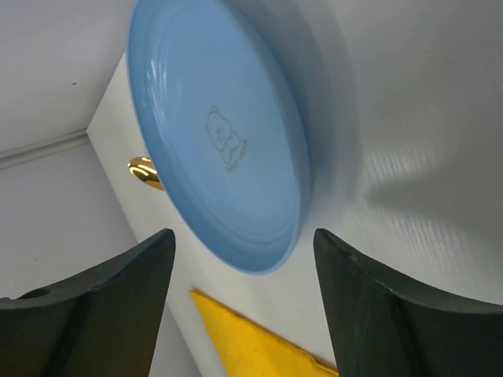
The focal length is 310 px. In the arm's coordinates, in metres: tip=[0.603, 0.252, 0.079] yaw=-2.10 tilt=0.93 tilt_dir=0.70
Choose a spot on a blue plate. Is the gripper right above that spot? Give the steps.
Blue plate: at (217, 113)
Going straight down, the gripper lands at: (317, 194)
Error right in the picture ≈ -0.095 m
Error up in the picture ≈ 0.021 m
Picture right, in the arm's axes = (cos(yaw), sin(yaw)) = (cos(-2.10), sin(-2.10)) = (-0.505, -0.863)
Picture up, in the arm's axes = (-sin(yaw), cos(yaw)) = (0.863, -0.505)
Move = error right × picture right + error up × picture up = -0.095 × (-0.505, -0.863) + 0.021 × (0.863, -0.505) = (0.066, 0.071) m
Target = tip + move = (0.603, 0.252) + (0.066, 0.071) = (0.669, 0.323) m
Distance to move = √(0.066² + 0.071²) = 0.097 m
Lined up (within 0.02 m)? 0.097 ≥ 0.02, so no
